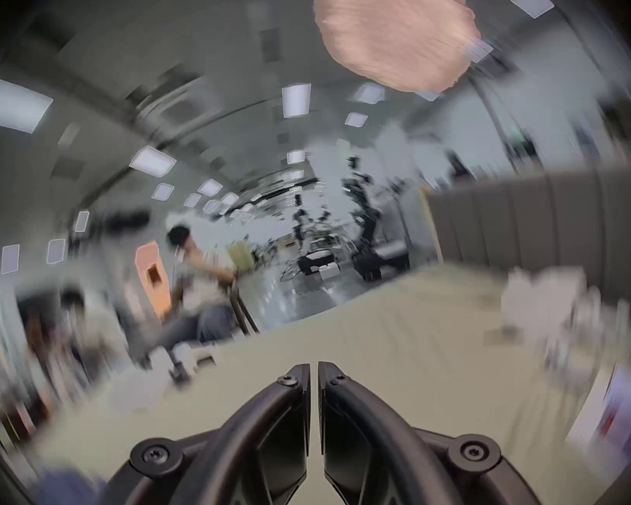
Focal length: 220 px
Depth of the point at column 496, row 253 from the viewer? (in metres) Number only. -> 0.63
Let me know the depth of the point at column 141, row 311. (in metres) Number only. -> 5.86
i need the depth for the point at column 395, row 157
(in metres) Number only. -> 2.76
